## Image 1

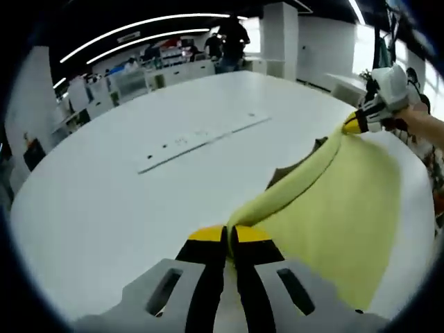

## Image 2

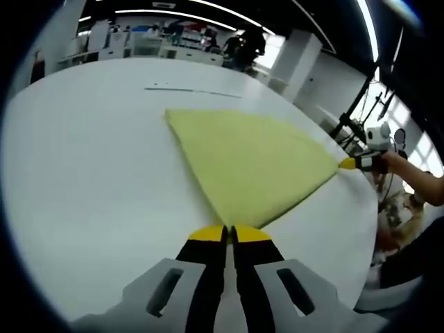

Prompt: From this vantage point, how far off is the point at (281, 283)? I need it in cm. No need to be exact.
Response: About 5 cm.

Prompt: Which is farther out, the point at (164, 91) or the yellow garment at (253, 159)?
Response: The point at (164, 91).

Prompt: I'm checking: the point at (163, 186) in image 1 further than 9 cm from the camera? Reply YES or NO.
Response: YES.

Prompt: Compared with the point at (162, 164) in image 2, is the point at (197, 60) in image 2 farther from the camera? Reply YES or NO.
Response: YES.

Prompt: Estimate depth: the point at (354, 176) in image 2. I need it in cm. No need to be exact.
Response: About 36 cm.

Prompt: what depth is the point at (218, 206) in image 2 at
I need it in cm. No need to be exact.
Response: About 14 cm.

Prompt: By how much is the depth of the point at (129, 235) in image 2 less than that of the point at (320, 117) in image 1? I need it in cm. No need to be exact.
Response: 23 cm.

